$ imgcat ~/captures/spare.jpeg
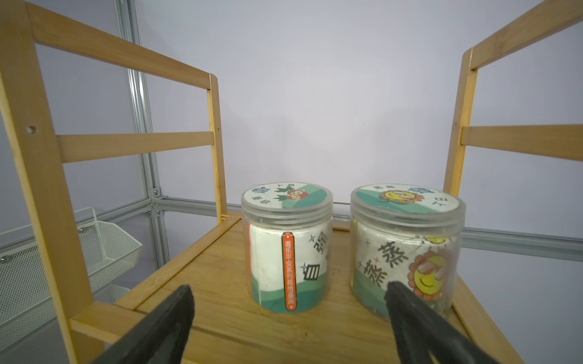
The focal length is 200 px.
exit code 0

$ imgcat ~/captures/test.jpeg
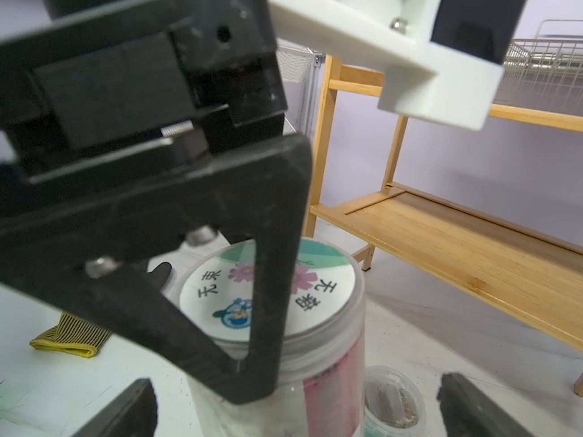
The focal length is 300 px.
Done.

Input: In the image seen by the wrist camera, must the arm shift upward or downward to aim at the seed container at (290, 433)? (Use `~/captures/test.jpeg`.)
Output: down
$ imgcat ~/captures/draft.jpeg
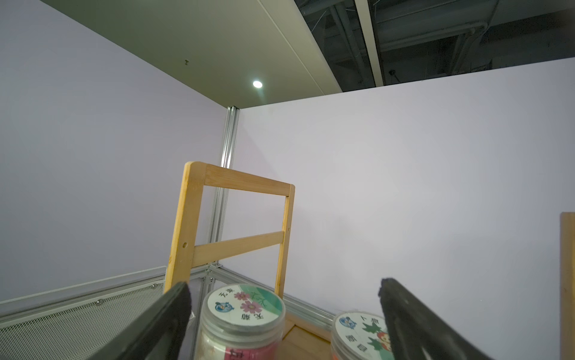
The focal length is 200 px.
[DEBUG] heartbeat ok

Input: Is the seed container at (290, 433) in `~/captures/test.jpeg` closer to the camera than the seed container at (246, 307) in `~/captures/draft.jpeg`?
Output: Yep
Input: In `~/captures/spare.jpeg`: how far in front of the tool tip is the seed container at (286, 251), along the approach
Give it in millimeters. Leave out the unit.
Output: 55
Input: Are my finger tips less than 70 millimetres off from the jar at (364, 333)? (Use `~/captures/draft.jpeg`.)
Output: Nope
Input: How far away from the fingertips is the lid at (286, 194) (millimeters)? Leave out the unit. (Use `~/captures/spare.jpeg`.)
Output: 97
